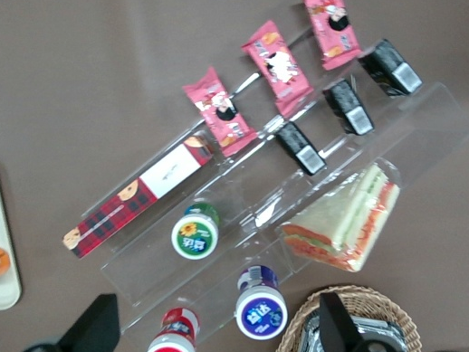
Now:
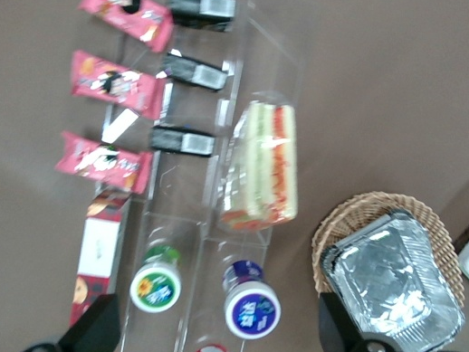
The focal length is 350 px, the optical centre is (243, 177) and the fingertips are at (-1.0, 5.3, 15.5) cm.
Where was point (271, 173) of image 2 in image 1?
[362, 227]
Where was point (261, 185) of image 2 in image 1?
[350, 229]
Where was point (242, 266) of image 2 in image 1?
[268, 273]
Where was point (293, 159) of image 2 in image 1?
[380, 229]
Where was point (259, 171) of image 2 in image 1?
[354, 218]
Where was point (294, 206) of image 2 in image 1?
[362, 264]
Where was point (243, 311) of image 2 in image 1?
[256, 308]
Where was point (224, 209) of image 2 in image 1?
[294, 222]
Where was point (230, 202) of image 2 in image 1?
[308, 221]
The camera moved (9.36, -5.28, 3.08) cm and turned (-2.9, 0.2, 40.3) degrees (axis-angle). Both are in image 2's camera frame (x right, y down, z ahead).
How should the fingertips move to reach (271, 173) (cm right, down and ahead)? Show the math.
In image 1: (362, 227)
Lens distortion: small
With the camera's turn undone = (362, 227) rotated by (2.9, -0.2, -40.3) degrees = (359, 122)
Shift in x = 359 - 271 = 88 px
Pixels from centre = 359 - 243 = 116 px
Depth = (focal length × move right - pixels from centre × move ahead) / shift = (350 × 9.36 - 116 × 3.08) / 88 = (3276 - 357.28) / 88 = 2918.72 / 88 = 33.2 cm
Right of the camera = (x - centre x) × depth / focal length = (271 - 243) × 33.2 / 350 = 2.7 cm
Down from the camera = (y - centre y) × depth / focal length = (173 - 177) × 33.2 / 350 = -0.4 cm
From the fingertips = (right, down, depth) - fingertips = (2.7, -0.4, 33.2) - (-1.0, 5.3, 15.5) = (3.7, -5.7, 17.7) cm
Between the fingers? no
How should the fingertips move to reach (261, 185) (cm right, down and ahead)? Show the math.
In image 1: (350, 229)
Lens distortion: small
With the camera's turn undone = (350, 229) rotated by (2.9, -0.2, -40.3) degrees = (351, 132)
Shift in x = 351 - 261 = 90 px
Pixels from centre = 351 - 243 = 108 px
Depth = (focal length × move right - pixels from centre × move ahead) / shift = (350 × 9.36 - 108 × 3.08) / 90 = (3276 - 332.64) / 90 = 2943.36 / 90 = 32.7 cm
Right of the camera = (x - centre x) × depth / focal length = (261 - 243) × 32.7 / 350 = 1.7 cm
Down from the camera = (y - centre y) × depth / focal length = (185 - 177) × 32.7 / 350 = 0.7 cm
From the fingertips = (right, down, depth) - fingertips = (1.7, 0.7, 32.7) - (-1.0, 5.3, 15.5) = (2.7, -4.6, 17.2) cm
Between the fingers? no
